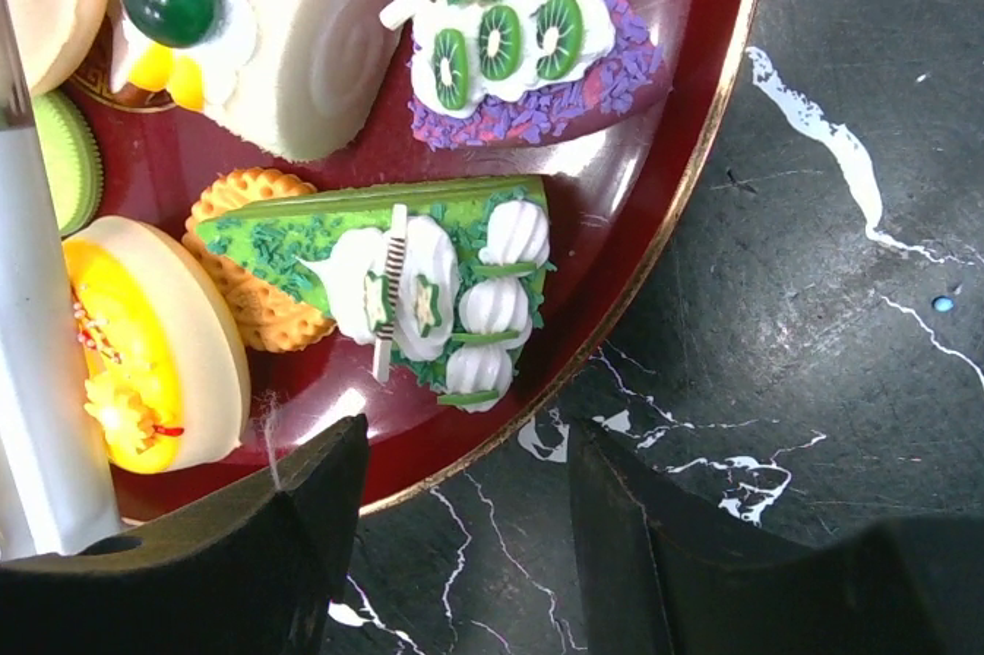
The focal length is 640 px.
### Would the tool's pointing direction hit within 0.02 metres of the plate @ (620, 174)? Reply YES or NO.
NO.

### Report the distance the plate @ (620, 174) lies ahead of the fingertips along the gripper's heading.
4.3 centimetres.

